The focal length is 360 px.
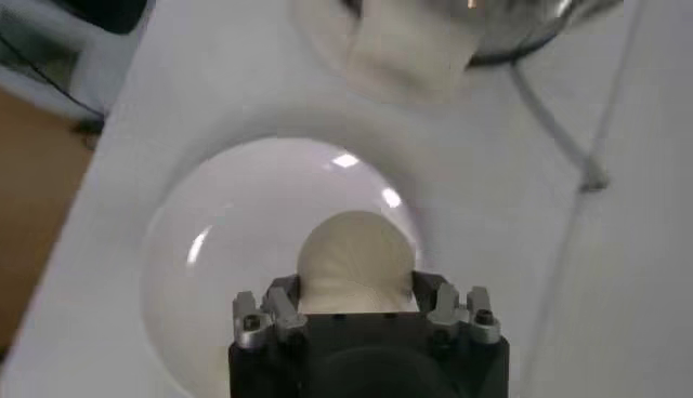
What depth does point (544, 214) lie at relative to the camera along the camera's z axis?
1.641ft

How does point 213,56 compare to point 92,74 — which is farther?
point 92,74

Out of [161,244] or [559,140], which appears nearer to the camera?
[161,244]

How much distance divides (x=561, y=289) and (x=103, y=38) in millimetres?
1055

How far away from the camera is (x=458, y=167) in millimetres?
472

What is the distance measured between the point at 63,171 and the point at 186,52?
0.899 meters

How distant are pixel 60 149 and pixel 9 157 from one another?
0.127 meters

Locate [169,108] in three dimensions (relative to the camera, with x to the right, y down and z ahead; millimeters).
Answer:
(-199, -107, 393)

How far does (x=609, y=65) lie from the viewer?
1.696 ft

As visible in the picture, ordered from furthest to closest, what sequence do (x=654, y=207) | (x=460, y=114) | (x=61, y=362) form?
(x=654, y=207), (x=460, y=114), (x=61, y=362)

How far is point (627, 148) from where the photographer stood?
1.723ft

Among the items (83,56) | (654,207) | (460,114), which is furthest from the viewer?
(83,56)

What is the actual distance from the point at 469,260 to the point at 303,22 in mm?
364

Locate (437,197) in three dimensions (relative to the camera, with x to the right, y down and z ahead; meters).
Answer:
(0.116, -0.010, 0.465)

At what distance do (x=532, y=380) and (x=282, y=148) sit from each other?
46.8cm

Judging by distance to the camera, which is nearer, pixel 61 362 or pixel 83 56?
pixel 61 362

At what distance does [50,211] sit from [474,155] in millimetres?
1167

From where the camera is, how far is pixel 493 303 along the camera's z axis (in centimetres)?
48.5

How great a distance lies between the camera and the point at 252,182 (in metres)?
0.401

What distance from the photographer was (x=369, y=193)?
42.4 centimetres

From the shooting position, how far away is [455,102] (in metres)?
0.469

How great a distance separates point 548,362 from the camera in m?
0.506

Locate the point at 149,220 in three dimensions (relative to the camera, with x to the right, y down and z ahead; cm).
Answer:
(-21.8, 1.6, 38.9)
